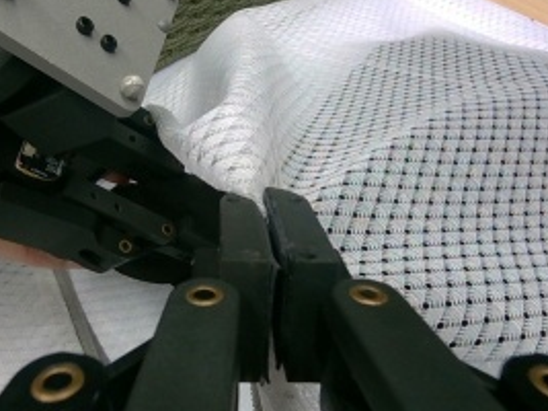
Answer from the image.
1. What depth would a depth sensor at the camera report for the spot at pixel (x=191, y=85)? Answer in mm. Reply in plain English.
Looks like 300 mm.
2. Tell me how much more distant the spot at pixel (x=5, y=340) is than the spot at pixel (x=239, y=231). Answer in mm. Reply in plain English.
By about 107 mm.
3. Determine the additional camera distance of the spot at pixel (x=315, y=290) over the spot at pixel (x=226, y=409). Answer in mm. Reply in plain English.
31 mm.
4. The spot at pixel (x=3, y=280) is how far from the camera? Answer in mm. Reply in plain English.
The depth is 214 mm.
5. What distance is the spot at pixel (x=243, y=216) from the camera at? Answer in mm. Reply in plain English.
The camera is 102 mm from the spot at pixel (x=243, y=216).
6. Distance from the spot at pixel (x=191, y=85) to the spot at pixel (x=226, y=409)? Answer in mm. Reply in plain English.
That's roughly 275 mm.
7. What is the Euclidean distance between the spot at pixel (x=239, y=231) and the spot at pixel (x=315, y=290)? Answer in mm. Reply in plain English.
Around 20 mm, point to point.
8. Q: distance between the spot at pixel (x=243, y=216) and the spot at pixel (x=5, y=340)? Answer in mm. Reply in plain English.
Looks like 167 mm.
